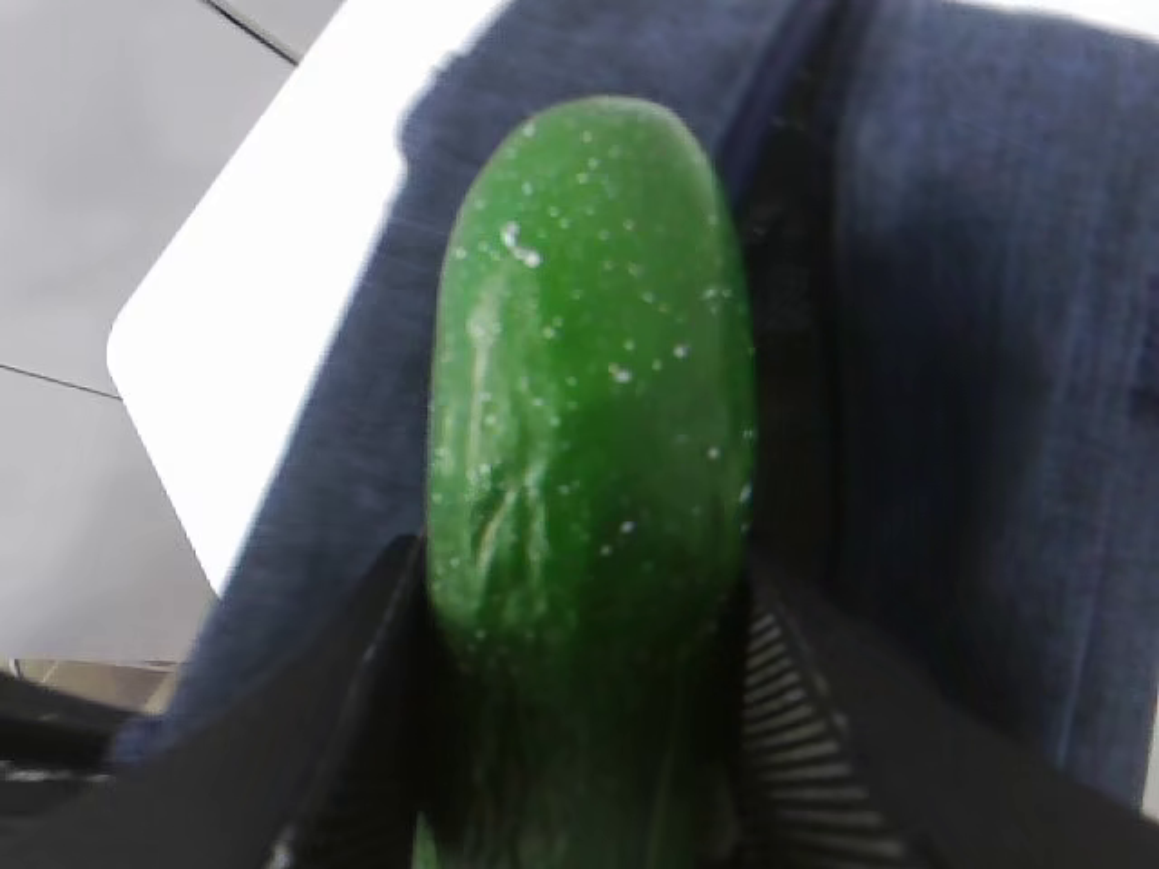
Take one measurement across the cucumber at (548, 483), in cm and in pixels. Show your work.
Physical size ≈ 3.7 cm
Endpoints: (426, 479), (750, 490)
Apparent size = √((750 − 426)² + (490 − 479)²) = 324 px
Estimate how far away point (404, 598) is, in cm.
9.6
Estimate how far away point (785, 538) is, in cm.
13.6
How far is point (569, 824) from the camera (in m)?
0.10
